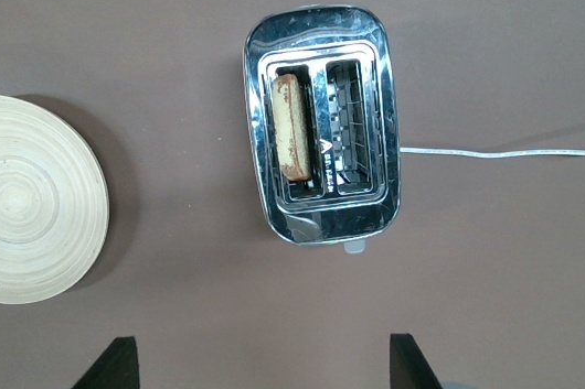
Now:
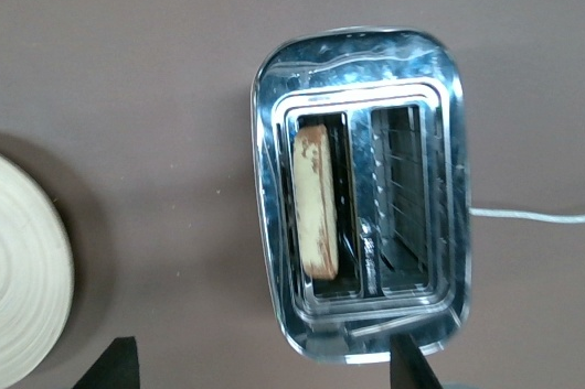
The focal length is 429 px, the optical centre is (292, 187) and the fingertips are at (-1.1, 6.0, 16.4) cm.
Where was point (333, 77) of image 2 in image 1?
[299, 40]
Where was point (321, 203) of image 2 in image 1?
[291, 122]
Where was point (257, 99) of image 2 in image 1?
[247, 57]
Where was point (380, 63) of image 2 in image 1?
[331, 30]
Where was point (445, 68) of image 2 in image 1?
[376, 32]
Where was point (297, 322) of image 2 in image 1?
[279, 214]
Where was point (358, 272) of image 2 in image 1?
[320, 180]
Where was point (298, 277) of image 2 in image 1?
[279, 183]
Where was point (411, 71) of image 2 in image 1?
[353, 35]
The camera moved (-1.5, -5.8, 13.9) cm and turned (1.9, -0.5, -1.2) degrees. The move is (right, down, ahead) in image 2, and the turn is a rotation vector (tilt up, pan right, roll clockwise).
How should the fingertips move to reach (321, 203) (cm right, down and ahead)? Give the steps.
Same point in image 1: (291, 122)
Lens distortion: small
Without the rotation = (291, 122) rotated by (-1.9, 0.5, 1.2) degrees = (296, 137)
Shift in y = 137 - 203 = -66 px
Pixels from centre = 137 - 187 = -50 px
Depth = (focal length · move down - pixels from centre · move ahead) / shift = (429 · (-5.8) - (-50) · 13.9) / (-66) = (-2488.2 - (-695)) / (-66) = -1793.2 / (-66) = 27.2 cm
Right of the camera = (x - centre x) · depth / focal length = (321 - 292) · 27.2 / 429 = 1.8 cm
Down from the camera = (y - centre y) · depth / focal length = (203 - 187) · 27.2 / 429 = 1.0 cm
Offset = (right, down, depth) - fingertips = (1.8, 1.0, 27.2) - (-1.1, 6.0, 16.4) = (2.9, -5.0, 10.8) cm
Would closing now pinch that exact spot? no
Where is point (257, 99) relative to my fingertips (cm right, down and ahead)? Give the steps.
Same point in image 1: (247, 57)
Lens distortion: small, but the shift is too small to rely on once the turn is undone
Depth by eye ≈ 30.2 cm
Right of the camera = (x - centre x) · depth / focal length = (257 - 292) · 30.2 / 429 = -2.5 cm
Down from the camera = (y - centre y) · depth / focal length = (99 - 187) · 30.2 / 429 = -6.2 cm
Offset = (right, down, depth) - fingertips = (-2.5, -6.2, 30.2) - (-1.1, 6.0, 16.4) = (-1.4, -12.2, 13.8) cm
Would closing now pinch that exact spot? no
